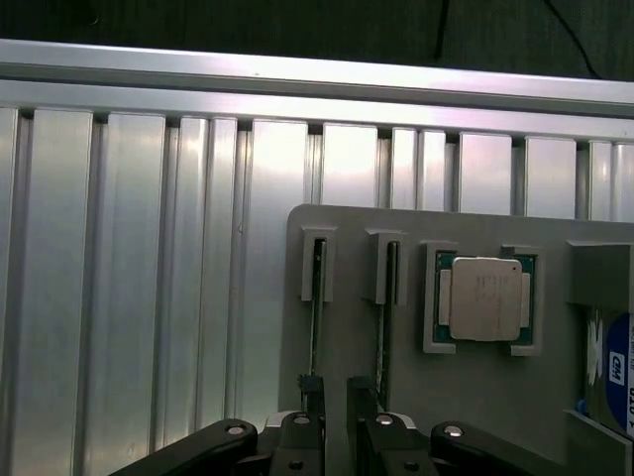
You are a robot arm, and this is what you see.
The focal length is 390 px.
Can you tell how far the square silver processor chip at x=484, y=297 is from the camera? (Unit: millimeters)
around 201 mm
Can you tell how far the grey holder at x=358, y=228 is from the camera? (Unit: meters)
around 0.214 m
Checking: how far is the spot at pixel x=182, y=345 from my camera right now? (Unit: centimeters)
around 21.4 cm
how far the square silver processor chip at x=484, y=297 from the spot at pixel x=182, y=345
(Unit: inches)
around 6.5 in
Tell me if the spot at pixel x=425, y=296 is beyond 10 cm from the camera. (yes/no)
yes
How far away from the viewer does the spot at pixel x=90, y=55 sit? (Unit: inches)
around 8.5 in
